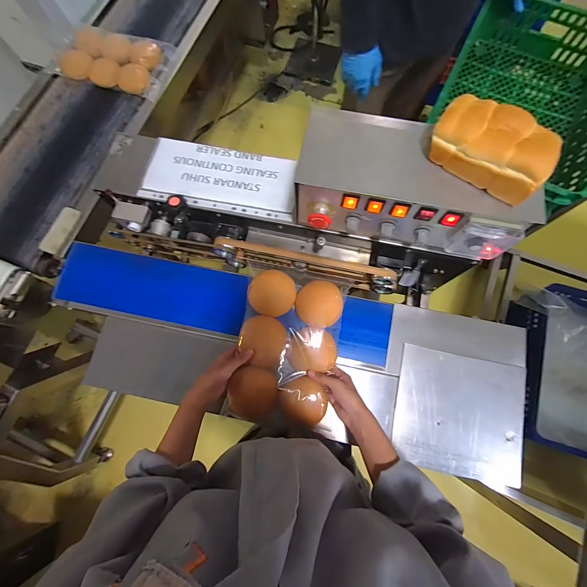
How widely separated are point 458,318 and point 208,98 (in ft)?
6.07

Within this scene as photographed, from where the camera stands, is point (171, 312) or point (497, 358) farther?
point (171, 312)

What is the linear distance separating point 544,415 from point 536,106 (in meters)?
1.14

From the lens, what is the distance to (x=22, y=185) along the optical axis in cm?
87.7

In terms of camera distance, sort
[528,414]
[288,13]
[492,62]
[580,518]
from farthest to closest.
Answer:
[288,13] → [528,414] → [492,62] → [580,518]

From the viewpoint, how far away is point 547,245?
123.0 cm

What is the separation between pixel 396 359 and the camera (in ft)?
1.97

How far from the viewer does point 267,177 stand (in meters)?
0.58

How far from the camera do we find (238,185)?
1.877ft

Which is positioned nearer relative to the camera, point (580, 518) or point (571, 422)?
point (580, 518)

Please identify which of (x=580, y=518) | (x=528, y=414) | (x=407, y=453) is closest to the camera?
(x=407, y=453)

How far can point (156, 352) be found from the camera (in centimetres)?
76.4

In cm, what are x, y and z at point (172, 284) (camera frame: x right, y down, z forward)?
(-35.2, -2.7, 85.3)

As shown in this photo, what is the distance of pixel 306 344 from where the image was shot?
0.56m

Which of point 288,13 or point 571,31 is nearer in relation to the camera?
point 571,31

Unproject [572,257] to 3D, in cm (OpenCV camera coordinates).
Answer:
(110.7, -14.5, 112.7)

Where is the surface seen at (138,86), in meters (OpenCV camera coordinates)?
(-0.496, -0.663, 0.942)

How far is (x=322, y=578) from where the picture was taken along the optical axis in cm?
18.8

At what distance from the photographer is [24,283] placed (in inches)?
31.00

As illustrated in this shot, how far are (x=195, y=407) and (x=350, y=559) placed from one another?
336 millimetres

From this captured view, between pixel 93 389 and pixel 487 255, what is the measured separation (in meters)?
1.66

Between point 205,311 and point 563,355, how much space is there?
143.0 cm

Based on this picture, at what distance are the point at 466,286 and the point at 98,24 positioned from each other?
1804 mm
